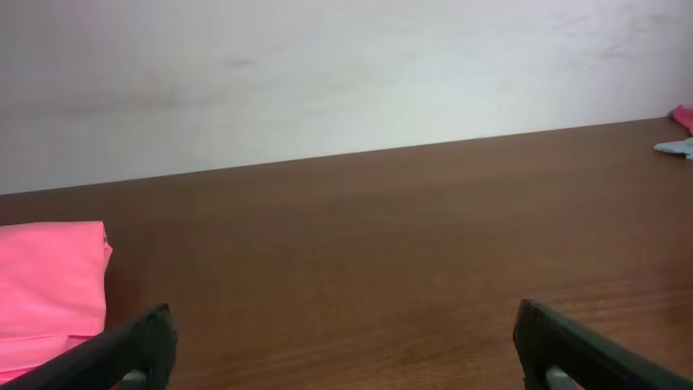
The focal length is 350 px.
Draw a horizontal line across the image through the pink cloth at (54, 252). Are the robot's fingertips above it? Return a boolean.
false

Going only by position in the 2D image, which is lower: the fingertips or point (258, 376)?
point (258, 376)

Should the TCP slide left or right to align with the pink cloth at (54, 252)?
left

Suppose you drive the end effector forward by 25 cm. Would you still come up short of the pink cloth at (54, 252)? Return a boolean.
false

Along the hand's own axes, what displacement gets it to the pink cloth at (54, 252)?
left 27.1 cm, down 11.7 cm, forward 19.4 cm

